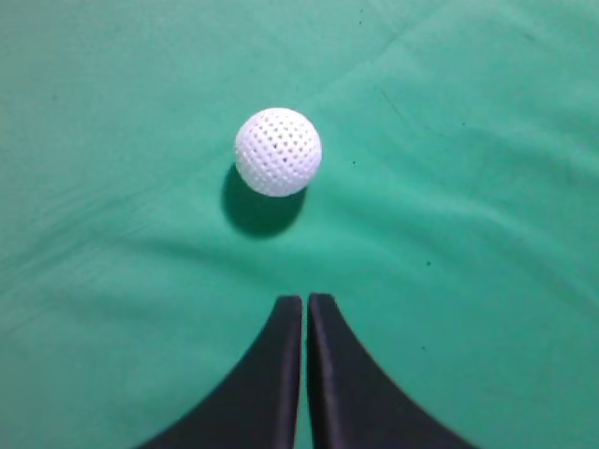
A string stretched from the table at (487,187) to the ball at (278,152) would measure 117 mm.
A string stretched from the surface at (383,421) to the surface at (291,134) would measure 147 mm.
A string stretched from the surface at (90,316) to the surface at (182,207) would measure 69 mm.
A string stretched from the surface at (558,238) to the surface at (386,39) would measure 138 mm.
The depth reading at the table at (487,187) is 242 mm.
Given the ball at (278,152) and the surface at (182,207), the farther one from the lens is the surface at (182,207).
